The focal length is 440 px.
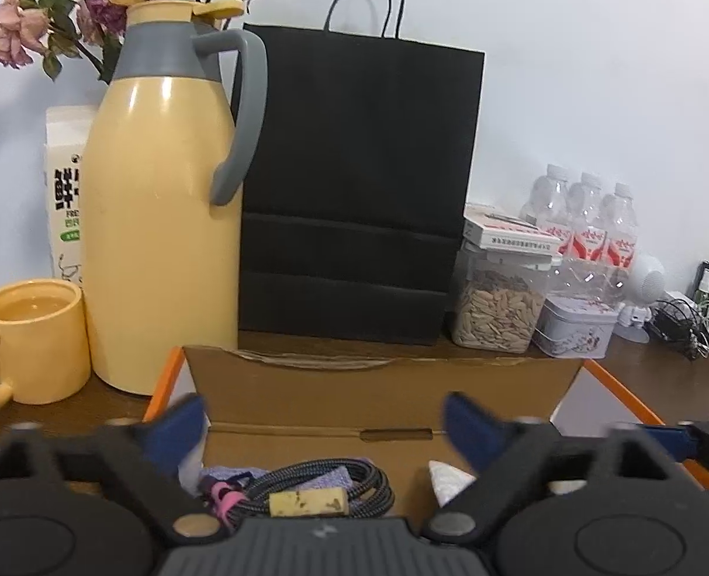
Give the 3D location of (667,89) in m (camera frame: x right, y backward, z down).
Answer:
(0.522, -0.525, -0.324)

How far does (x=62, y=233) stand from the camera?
352 millimetres

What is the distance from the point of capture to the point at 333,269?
0.46 m

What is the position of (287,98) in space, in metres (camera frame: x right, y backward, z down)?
(-0.065, -0.410, -0.193)

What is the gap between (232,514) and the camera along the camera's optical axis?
187mm

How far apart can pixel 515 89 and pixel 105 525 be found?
2.016ft

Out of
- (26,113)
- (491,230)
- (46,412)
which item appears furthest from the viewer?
(26,113)

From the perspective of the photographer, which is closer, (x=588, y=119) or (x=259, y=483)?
(x=259, y=483)

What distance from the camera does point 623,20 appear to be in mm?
484

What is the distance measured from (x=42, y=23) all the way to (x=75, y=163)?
0.478ft

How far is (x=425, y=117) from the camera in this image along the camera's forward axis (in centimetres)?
41.7

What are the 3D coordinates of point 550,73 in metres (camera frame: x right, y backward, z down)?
(0.278, -0.513, -0.297)

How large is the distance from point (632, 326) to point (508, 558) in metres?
0.70

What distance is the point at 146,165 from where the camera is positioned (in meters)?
0.27

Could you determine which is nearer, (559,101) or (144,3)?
(144,3)

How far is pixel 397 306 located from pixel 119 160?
1.047 feet

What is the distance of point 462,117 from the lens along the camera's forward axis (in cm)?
41.3

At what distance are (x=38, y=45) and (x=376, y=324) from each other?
457mm

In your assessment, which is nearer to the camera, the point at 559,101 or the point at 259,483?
the point at 259,483

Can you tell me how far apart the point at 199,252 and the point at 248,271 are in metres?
0.15

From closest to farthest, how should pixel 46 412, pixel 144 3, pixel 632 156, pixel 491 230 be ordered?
pixel 144 3 → pixel 46 412 → pixel 491 230 → pixel 632 156

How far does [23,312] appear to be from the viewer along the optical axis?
309 millimetres

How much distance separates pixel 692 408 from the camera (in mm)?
402
